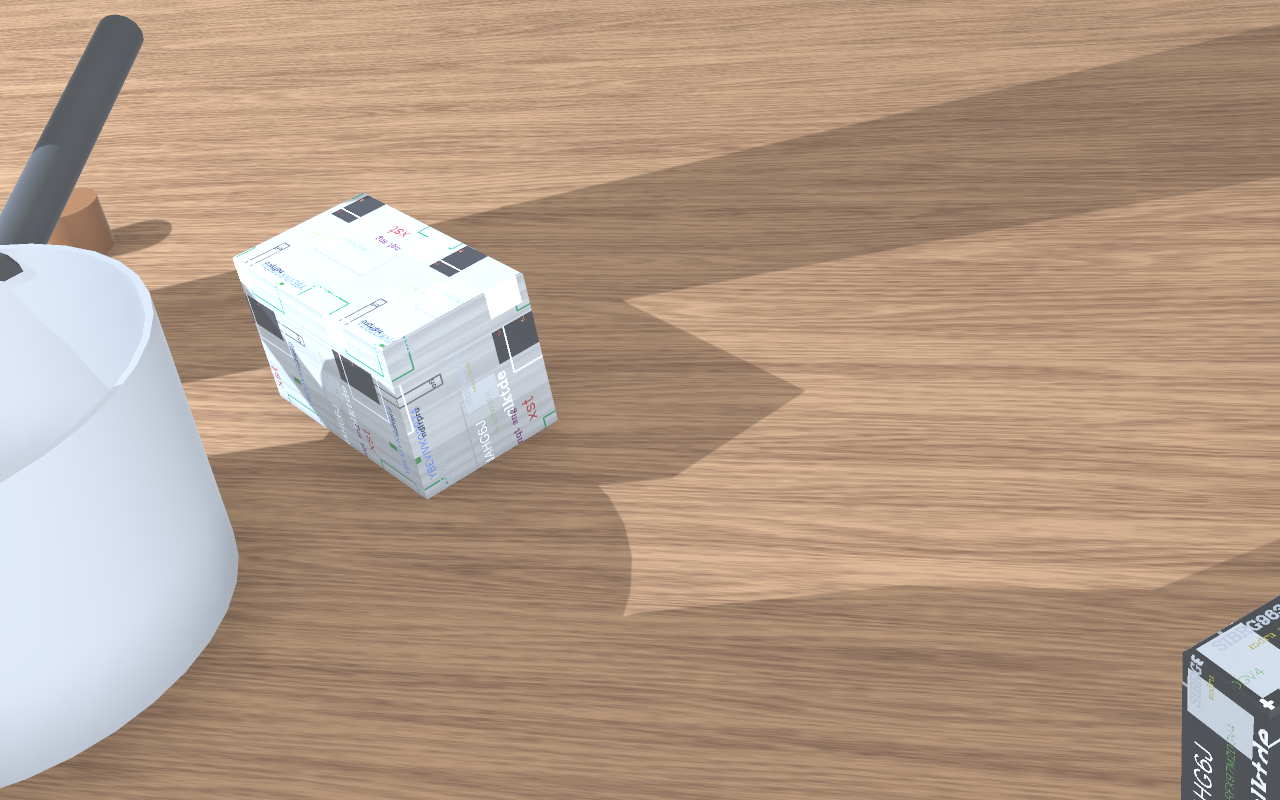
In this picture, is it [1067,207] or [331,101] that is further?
[331,101]

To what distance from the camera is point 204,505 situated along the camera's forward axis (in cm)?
65.7

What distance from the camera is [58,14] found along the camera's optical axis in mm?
1284

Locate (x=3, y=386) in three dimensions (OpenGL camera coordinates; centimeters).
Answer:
(-27.1, 0.6, -73.8)

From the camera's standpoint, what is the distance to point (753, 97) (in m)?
0.97

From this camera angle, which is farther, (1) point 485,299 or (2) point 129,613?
(1) point 485,299

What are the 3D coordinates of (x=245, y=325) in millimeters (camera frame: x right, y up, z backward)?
(-194, 37, -852)

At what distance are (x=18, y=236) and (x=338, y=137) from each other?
0.33 metres

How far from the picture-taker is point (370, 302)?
0.70 meters

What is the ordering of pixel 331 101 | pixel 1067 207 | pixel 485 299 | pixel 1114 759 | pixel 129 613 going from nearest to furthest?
pixel 1114 759 → pixel 129 613 → pixel 485 299 → pixel 1067 207 → pixel 331 101

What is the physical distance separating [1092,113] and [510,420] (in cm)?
36.3

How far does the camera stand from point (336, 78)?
3.582ft

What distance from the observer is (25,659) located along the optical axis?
589 mm

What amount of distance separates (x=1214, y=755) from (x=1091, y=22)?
0.61m

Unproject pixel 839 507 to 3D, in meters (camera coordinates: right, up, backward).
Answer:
(0.076, -0.041, -0.659)

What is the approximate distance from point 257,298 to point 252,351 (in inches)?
3.33

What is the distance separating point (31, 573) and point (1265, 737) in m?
0.39

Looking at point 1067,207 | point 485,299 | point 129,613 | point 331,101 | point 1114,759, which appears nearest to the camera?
point 1114,759

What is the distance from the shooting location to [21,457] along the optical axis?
0.76m

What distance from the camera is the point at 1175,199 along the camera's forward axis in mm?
801

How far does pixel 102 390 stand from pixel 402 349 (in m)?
0.15

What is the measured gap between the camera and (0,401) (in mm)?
742
